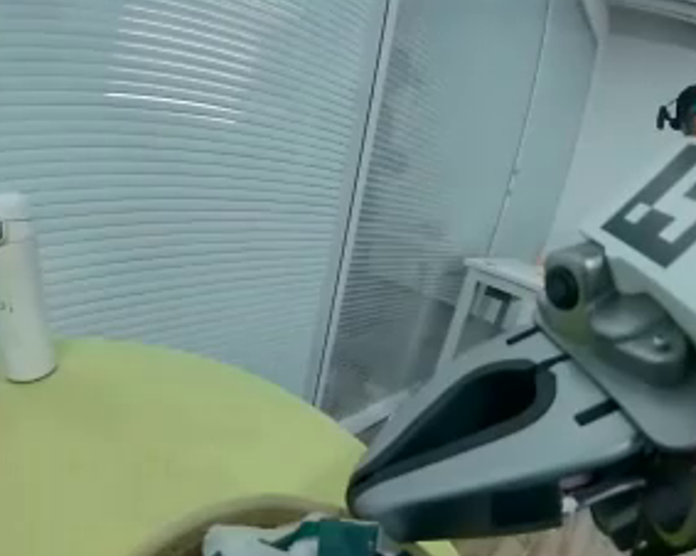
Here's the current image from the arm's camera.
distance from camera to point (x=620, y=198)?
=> 13.9 centimeters from the camera.
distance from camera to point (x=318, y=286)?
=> 101.3 centimeters from the camera.
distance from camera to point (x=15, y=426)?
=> 24.7 centimeters from the camera.
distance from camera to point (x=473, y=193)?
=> 150.9 centimeters from the camera.
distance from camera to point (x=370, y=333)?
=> 127.0 centimeters from the camera.
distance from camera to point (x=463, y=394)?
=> 15.2 centimeters from the camera.
